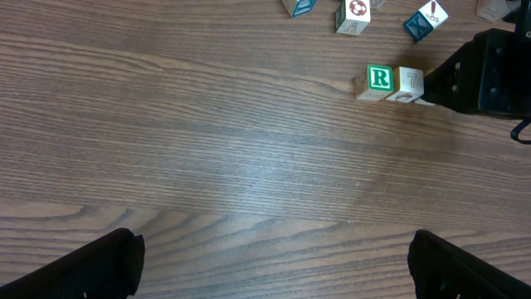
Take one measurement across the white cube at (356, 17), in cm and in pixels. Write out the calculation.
Real size ≈ 4.0 cm
Opposite edges: (335, 17), (370, 17)
Apparent size = 370 − 335 = 35 px
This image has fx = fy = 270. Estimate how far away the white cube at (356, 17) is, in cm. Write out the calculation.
Depth = focal length × real size ÷ apparent size = 270 × 4.0 ÷ 35 = 30.9 cm
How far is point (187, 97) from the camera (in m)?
0.28
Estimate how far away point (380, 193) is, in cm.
30.4
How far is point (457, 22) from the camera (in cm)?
36.9
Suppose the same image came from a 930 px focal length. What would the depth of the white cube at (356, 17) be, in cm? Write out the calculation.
Depth = focal length × real size ÷ apparent size = 930 × 4.0 ÷ 35 = 106.3 cm
